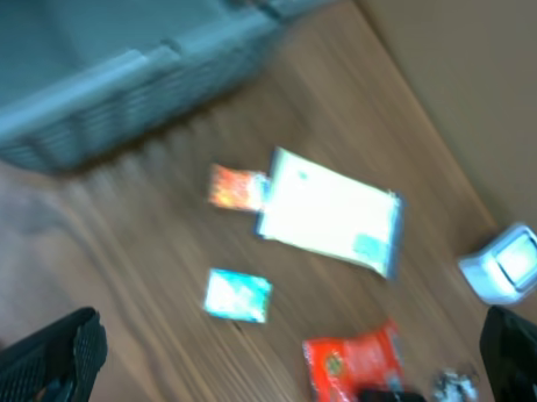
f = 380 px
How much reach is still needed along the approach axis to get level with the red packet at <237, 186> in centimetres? I'd say 39.5 centimeters.
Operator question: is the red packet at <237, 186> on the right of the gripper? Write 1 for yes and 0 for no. 0
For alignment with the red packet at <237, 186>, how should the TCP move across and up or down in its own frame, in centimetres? It's 7.7 centimeters left and 14.5 centimeters down in the gripper's frame.
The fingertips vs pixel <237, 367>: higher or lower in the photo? The fingertips are higher in the photo.
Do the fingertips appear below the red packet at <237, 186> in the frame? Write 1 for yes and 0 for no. 1.
